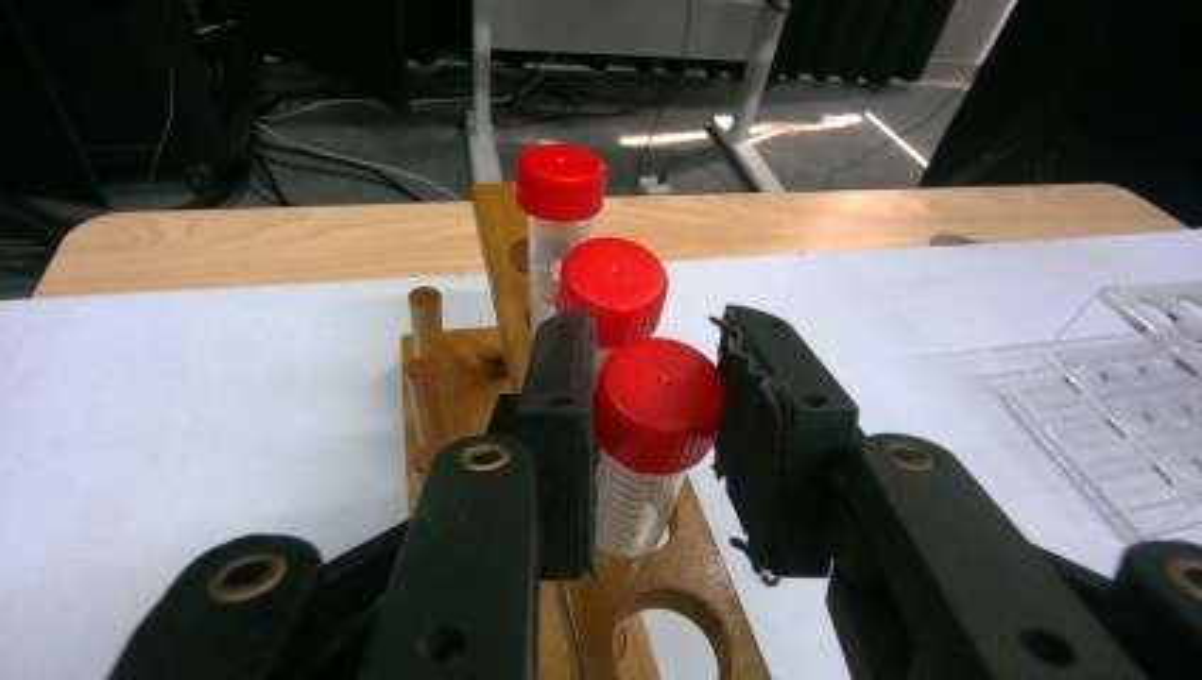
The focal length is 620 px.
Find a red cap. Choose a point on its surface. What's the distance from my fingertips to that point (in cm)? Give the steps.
Where the fingertips would meet: at (653, 382), depth ~ 11.4 cm
Red cap: at (661, 392), depth ~ 9.0 cm
Ahead = object depth - fingertip depth = 9.0 - 11.4 = -2.4 cm
Right of the fingertips ~ -0.1 cm
Down from the fingertips ~ 0.0 cm
Total distance = sqrt(ahead**2 + right**2 + down**2) = sqrt((-2.4)**2 + (-0.1)**2 + 0.0**2) = 2.4 cm
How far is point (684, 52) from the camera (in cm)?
163.7
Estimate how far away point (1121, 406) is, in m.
0.282
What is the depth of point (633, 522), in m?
0.102
